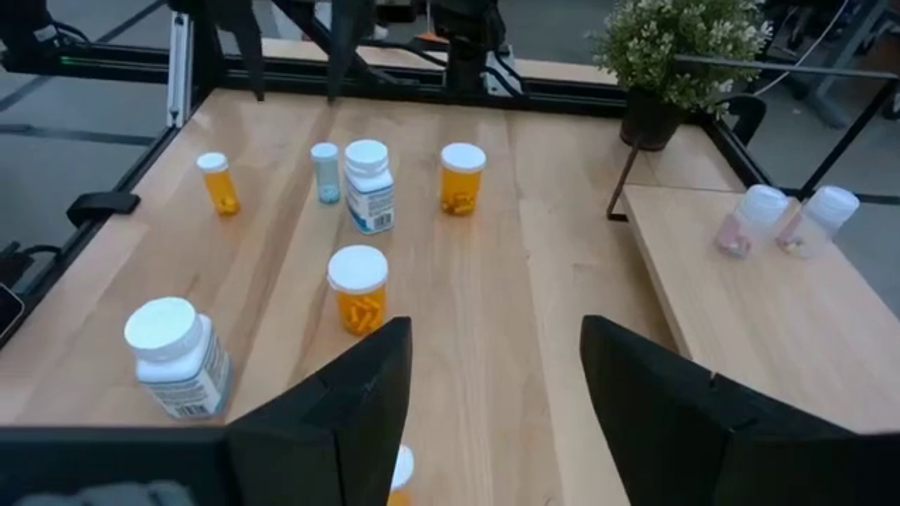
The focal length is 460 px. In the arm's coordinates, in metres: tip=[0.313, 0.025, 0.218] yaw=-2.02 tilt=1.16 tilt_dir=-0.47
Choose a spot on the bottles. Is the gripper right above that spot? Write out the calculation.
Bottles: pixel (357, 287)
Where the gripper would land: below the picture
Error right in the picture: about -0.071 m
Error up in the picture: about 0.154 m
Picture right, in the arm's axes = (cos(yaw), sin(yaw)) = (cos(-2.02), sin(-2.02)) = (-0.434, -0.901)
Picture up, in the arm's axes = (-sin(yaw), cos(yaw)) = (0.901, -0.434)
Move = error right * picture right + error up * picture up = -0.071 * (-0.434, -0.901) + 0.154 * (0.901, -0.434) = (0.170, -0.003) m
Goal = tip + move = (0.313, 0.025) + (0.170, -0.003) = (0.483, 0.022) m
Distance to move = sqrt(0.170^2 + (-0.003)^2) = 0.170 m
Lined up (within 0.02 m)? 0.170 >= 0.02, so no
